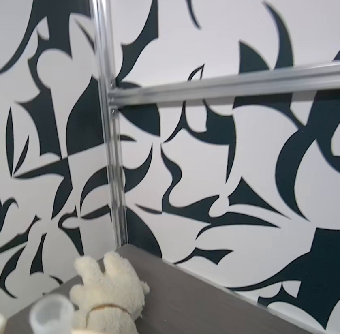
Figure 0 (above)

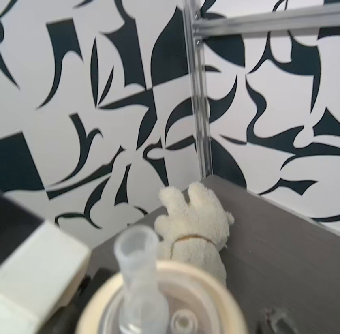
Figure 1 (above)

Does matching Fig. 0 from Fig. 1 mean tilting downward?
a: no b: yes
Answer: a
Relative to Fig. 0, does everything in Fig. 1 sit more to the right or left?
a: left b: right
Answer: b
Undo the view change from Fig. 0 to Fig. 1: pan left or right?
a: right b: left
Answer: a
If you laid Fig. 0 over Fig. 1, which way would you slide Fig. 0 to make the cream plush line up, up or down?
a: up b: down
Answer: a
